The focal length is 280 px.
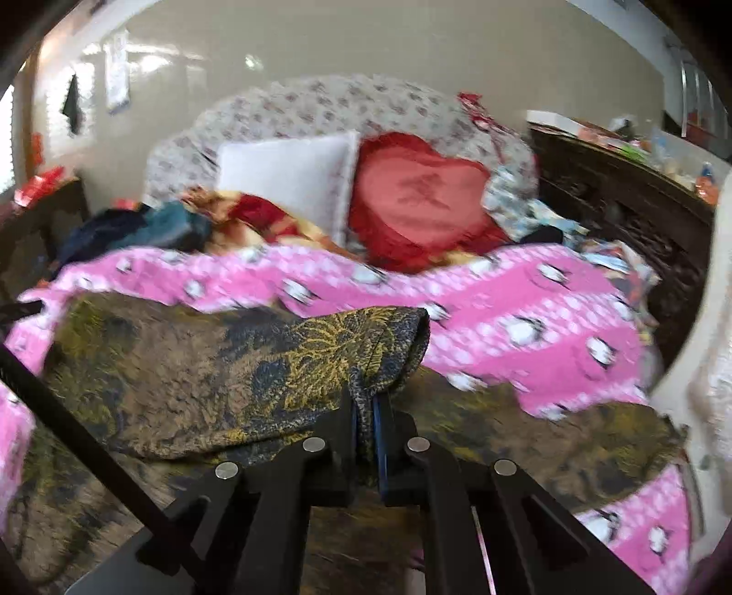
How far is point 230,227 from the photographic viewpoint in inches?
23.08

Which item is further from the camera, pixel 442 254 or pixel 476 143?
pixel 476 143

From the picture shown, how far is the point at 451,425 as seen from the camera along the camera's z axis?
174mm

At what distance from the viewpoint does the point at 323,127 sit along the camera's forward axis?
657 mm

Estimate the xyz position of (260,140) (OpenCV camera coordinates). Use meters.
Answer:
(-0.297, -0.510, 0.670)

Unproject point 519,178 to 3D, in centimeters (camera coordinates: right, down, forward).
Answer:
(45.0, -38.9, 64.5)

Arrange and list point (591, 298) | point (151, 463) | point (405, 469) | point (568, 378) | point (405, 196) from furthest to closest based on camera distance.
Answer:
1. point (405, 196)
2. point (591, 298)
3. point (568, 378)
4. point (151, 463)
5. point (405, 469)

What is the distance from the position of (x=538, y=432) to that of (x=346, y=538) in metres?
0.163

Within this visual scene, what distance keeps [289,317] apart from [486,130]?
2.624 feet

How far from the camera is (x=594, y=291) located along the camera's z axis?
0.987ft

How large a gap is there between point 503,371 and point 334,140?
0.666 metres

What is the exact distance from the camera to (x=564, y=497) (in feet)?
0.504

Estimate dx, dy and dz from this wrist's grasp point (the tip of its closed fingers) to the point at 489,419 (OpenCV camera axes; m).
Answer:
(0.095, 0.042, 0.055)

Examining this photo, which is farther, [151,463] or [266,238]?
[266,238]

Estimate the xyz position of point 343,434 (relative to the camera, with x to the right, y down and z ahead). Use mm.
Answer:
(-6, 38, 85)

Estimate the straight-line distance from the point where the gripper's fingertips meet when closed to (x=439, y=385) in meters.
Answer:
0.113

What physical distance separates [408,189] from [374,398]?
61.7 centimetres

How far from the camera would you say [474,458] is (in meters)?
0.158

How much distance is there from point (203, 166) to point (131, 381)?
0.802m

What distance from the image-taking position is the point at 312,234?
516 mm

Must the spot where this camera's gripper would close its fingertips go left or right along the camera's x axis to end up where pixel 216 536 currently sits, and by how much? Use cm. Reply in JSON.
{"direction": "left", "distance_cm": 3.3}

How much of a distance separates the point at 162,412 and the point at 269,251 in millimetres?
303

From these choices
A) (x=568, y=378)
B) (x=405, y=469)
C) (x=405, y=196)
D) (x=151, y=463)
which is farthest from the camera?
(x=405, y=196)

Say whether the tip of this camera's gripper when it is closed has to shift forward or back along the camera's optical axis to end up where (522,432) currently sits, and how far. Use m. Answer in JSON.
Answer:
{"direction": "forward", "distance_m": 0.049}

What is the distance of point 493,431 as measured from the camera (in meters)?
0.178

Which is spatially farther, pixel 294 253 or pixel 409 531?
pixel 294 253

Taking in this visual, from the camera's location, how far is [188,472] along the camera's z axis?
13.4cm
